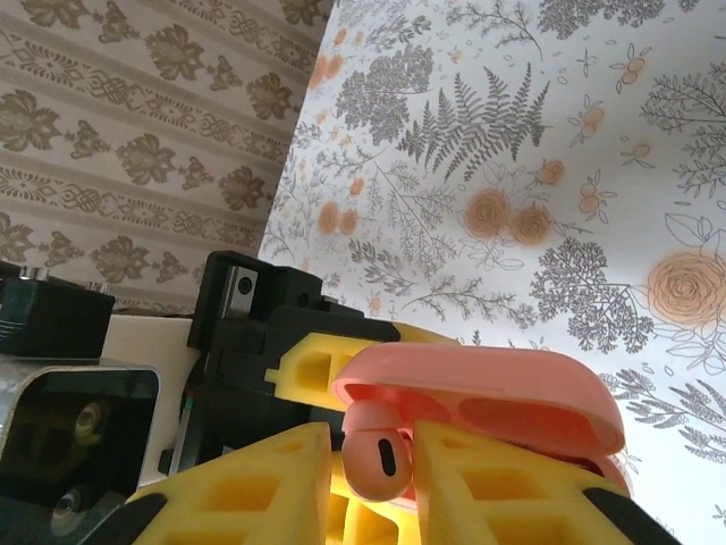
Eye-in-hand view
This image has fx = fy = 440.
How far is the spot at (221, 243) from me, looking through this camera? Answer: Roughly 67.8 cm from the viewpoint.
Does the bud located at (374, 453) sit beyond the 20 cm mark from the camera? Answer: No
Range to the spot at (160, 413)? Answer: It's 13.9 cm away.
How far apart are the spot at (143, 275) and the bud located at (374, 453) in real space, point to point? Answer: It comes to 62.1 cm.
What's the range from the camera to the spot at (99, 176)? Answer: That's 55.8 cm.
